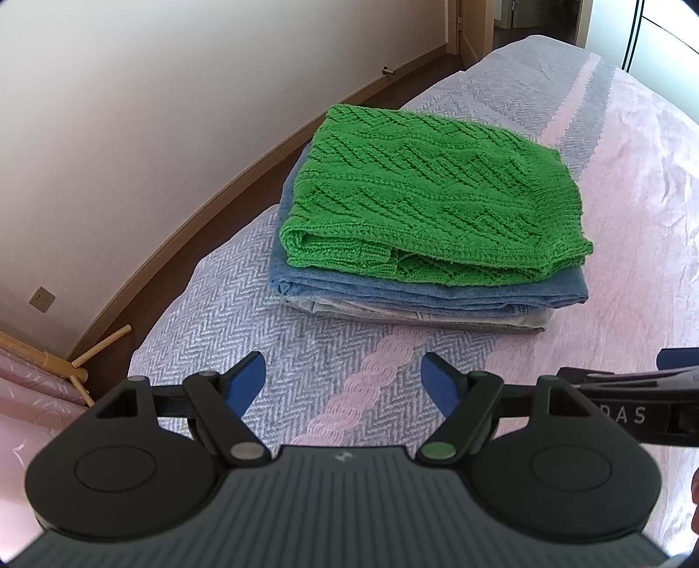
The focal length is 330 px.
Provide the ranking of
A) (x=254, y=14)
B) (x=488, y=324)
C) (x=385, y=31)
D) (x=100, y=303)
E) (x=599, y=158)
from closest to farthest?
(x=488, y=324) < (x=599, y=158) < (x=254, y=14) < (x=100, y=303) < (x=385, y=31)

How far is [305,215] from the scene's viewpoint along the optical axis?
0.253m

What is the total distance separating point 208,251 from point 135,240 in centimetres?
31.3

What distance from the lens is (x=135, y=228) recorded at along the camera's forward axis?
3.481ft

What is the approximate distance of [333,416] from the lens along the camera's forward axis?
11.73 inches

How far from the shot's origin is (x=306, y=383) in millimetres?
317

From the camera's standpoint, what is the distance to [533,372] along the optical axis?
11.67 inches

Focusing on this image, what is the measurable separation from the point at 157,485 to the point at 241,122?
4.470 ft

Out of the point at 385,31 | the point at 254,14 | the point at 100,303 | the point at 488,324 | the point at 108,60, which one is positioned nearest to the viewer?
the point at 488,324

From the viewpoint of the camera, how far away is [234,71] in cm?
98.4

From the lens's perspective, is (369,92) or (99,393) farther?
(369,92)

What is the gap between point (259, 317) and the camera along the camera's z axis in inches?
14.02

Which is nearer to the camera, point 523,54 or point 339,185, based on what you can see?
point 339,185

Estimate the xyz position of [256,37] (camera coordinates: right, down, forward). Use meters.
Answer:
(-0.329, -0.913, 0.941)

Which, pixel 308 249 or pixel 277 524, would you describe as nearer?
pixel 277 524

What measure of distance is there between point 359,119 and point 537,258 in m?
0.235

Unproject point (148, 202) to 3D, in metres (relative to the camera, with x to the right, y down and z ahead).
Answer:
(-0.737, -0.296, 1.049)

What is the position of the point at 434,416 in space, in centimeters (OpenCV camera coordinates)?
(8.7, 13.0, 28.5)

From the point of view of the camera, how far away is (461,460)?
58mm

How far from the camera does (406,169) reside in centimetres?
29.8

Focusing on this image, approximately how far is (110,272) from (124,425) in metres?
1.324

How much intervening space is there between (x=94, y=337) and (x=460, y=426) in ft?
4.936

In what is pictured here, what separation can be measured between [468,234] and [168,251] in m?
1.282
